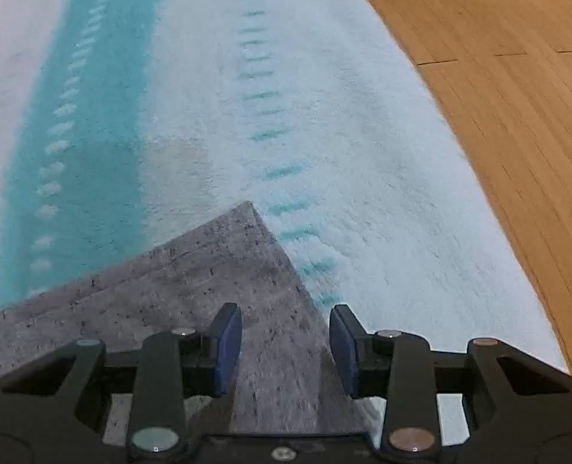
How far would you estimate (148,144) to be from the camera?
239 mm

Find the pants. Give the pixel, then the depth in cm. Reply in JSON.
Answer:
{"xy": [216, 269], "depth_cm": 17.0}

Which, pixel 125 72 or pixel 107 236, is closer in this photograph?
pixel 107 236

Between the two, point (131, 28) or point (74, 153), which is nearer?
point (74, 153)

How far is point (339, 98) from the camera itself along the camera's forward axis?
0.810 ft

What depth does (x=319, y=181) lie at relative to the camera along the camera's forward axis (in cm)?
21.6

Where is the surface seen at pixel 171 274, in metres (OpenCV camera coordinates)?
(-0.045, 0.017, 0.169)

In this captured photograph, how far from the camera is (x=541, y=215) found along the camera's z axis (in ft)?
1.984

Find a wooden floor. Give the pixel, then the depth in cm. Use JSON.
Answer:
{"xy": [568, 87], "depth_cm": 75.3}

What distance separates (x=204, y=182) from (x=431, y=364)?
0.166 metres

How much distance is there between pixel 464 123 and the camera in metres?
0.705

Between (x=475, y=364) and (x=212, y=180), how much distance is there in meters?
0.170

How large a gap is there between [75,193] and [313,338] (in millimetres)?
159

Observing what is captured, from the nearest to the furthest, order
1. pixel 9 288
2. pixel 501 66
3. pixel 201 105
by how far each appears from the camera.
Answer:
pixel 9 288, pixel 201 105, pixel 501 66

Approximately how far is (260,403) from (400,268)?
8.8 cm

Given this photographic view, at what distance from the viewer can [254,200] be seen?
21.2 cm

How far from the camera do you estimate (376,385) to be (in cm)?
9.2

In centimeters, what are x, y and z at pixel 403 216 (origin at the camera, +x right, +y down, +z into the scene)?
(5.6, -0.7, 20.3)

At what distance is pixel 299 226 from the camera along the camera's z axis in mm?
204
